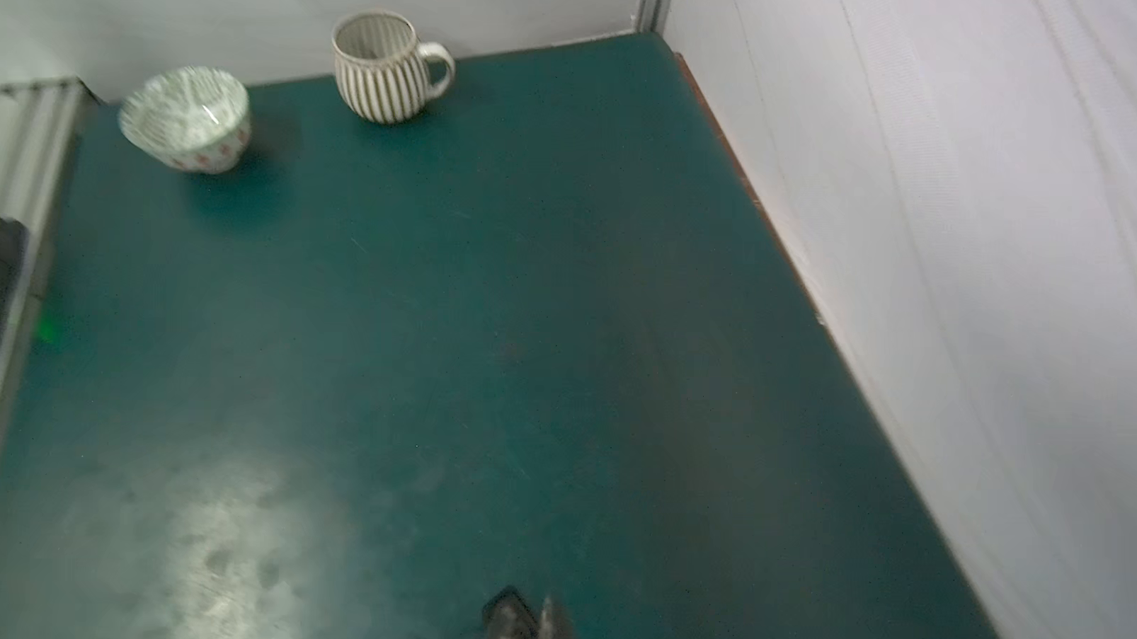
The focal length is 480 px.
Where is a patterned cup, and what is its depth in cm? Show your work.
Position in the image: (385, 86)
Endpoints: (353, 110), (413, 28)
Apparent span = √((413 − 353)² + (110 − 28)²) = 102 px
Real span ≈ 11.0 cm
Depth = focal length × real span / apparent span = 480 × 11.0 / 102 = 51.8 cm
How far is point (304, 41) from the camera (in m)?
0.60
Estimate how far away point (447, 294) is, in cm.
47.8
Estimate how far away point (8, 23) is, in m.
0.53
